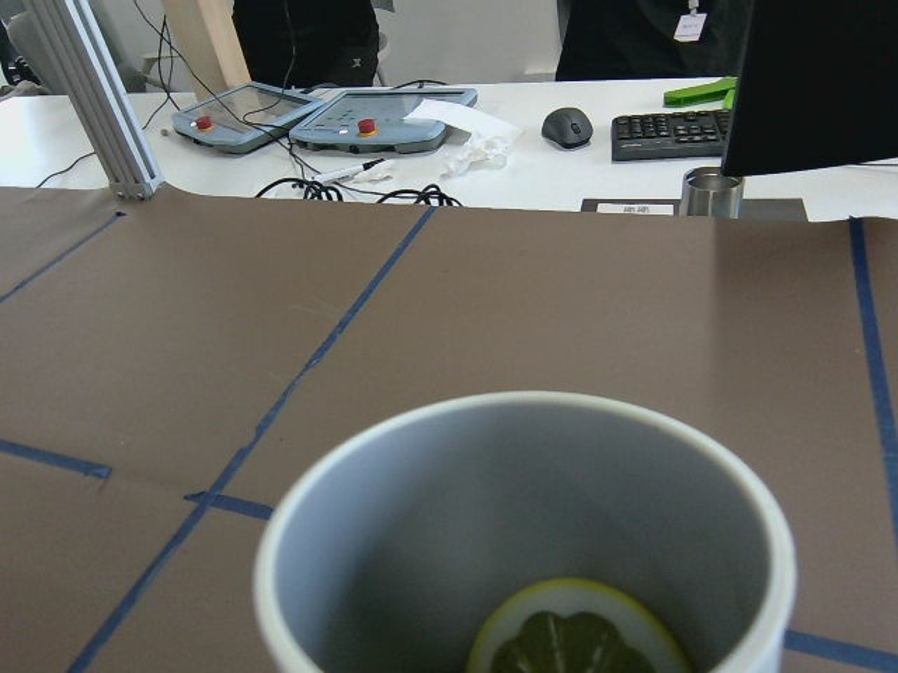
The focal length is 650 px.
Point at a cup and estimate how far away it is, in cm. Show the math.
Pixel: (352, 562)
Endpoints: (264, 532), (790, 532)
Span in pixels = 790 − 264 = 526 px
True span ≈ 9.0 cm
Depth = focal length × true span / span in pixels = 650 × 9.0 / 526 = 11.1 cm
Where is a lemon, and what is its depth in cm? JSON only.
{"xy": [575, 635], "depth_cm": 12.3}
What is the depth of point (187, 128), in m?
1.27
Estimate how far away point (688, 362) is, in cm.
46.3
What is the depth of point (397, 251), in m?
0.64
